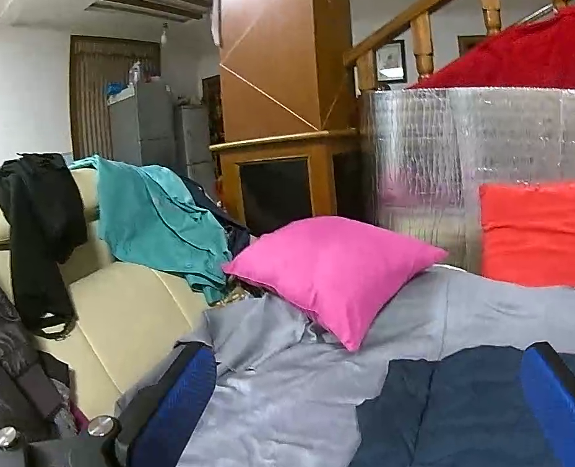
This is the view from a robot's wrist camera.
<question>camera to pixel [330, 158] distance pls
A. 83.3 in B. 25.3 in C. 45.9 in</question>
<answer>C. 45.9 in</answer>
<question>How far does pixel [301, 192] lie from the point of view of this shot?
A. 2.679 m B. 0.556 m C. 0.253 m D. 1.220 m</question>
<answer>D. 1.220 m</answer>
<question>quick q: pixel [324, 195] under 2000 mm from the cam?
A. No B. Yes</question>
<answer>B. Yes</answer>
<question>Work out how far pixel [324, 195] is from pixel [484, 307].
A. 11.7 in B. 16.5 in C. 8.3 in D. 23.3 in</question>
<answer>D. 23.3 in</answer>
